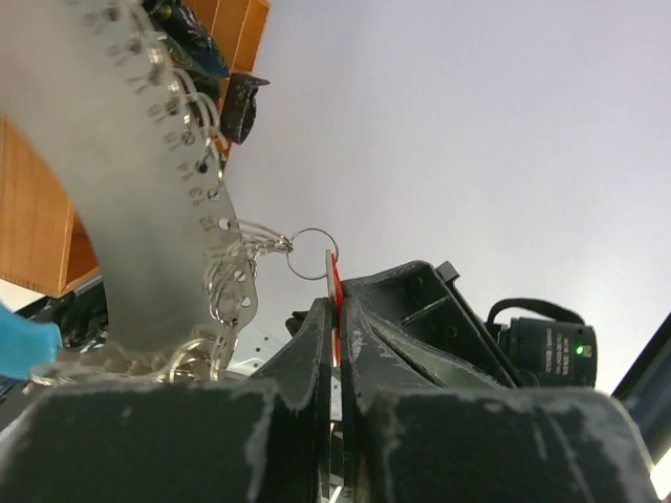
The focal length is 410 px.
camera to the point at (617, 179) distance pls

The point at (617, 179) is at a depth of 71.0 centimeters.

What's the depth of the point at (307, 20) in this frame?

The point at (307, 20) lies at roughly 65.8 centimeters from the camera.

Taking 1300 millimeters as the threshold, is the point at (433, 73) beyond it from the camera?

no

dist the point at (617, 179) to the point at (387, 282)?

Taking depth into account, the point at (617, 179) and the point at (387, 282) are 70.7 centimeters apart.

